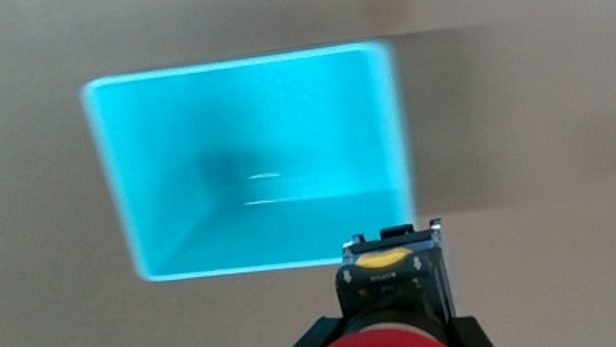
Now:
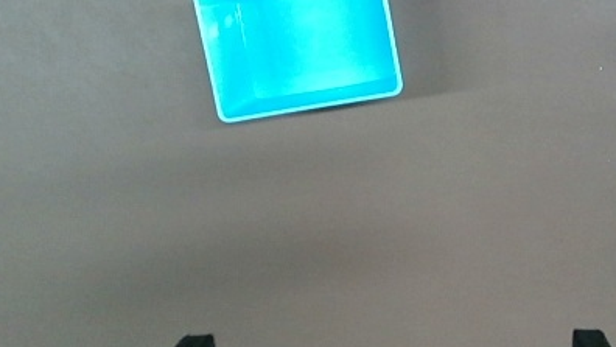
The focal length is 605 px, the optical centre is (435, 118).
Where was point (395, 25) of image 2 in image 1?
[402, 116]
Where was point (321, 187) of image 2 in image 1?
[299, 325]
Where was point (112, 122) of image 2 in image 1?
[14, 232]
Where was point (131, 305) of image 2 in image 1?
out of view
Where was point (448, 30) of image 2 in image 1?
[480, 125]
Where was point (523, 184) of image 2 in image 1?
[578, 331]
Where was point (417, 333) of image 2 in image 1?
out of view
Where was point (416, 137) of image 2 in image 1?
hidden
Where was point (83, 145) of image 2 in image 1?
out of view
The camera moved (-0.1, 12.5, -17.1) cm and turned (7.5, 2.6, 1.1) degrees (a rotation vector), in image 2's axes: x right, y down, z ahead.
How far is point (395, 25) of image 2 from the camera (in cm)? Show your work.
In image 1: (402, 116)
Lens distortion: small
Corrected for the turn = (402, 116) rotated by (-7.5, -2.6, -1.1) degrees = (375, 197)
Disparity in y = 197 - 25 = 172 px
Pixels from centre = 197 - 118 = 79 px
Depth = (focal length * move down - pixels from centre * move ahead) / disparity = (605 * 12.5 - 79 * (-17.1)) / 172 = (7562.5 - (-1350.9)) / 172 = 8913.4 / 172 = 51.8 cm
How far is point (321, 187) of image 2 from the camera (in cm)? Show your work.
In image 1: (299, 325)
Lens distortion: small
Corrected for the turn = (299, 325) rotated by (-7.5, -2.6, -1.1) degrees = (266, 424)
Disparity in y = 424 - 187 = 237 px
Pixels from centre = 424 - 118 = 306 px
Depth = (focal length * move down - pixels from centre * move ahead) / disparity = (605 * 12.5 - 306 * (-17.1)) / 237 = (7562.5 - (-5232.6)) / 237 = 12795.1 / 237 = 54.0 cm
